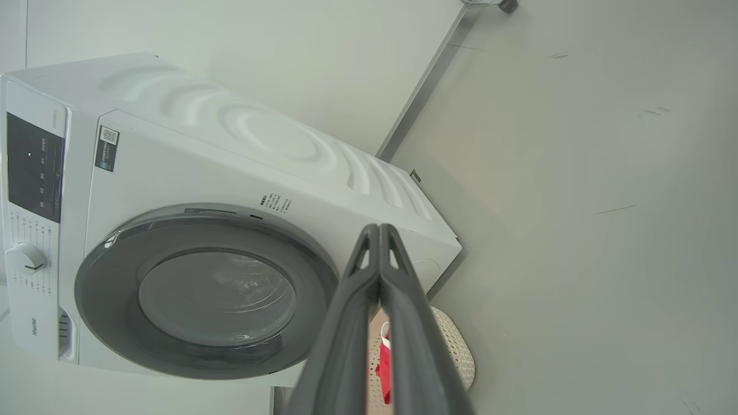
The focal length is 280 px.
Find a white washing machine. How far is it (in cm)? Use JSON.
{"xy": [191, 206], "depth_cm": 47.1}
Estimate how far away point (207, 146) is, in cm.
46.1
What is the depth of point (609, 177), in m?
0.45
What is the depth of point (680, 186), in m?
0.36
